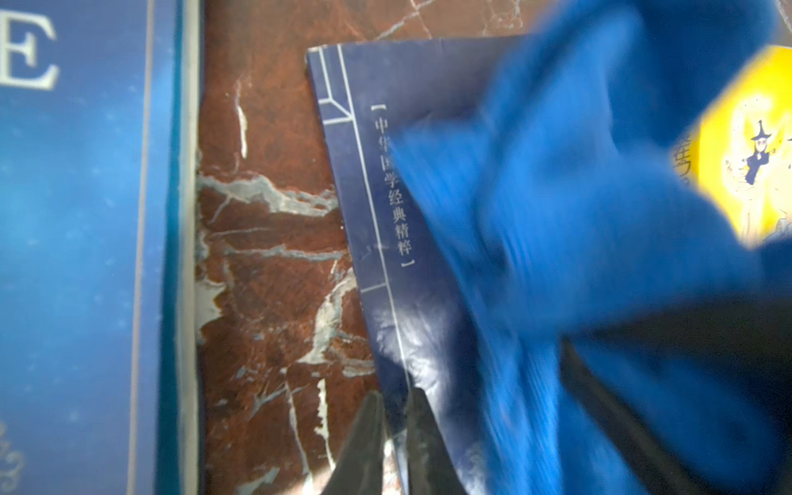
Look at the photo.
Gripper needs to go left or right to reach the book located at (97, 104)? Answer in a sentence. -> To center on the book located at (97, 104), the arm must translate left.
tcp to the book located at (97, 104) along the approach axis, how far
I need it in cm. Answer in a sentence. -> For the fingertips to be even with the book located at (97, 104), the arm must advance 1.1 cm.
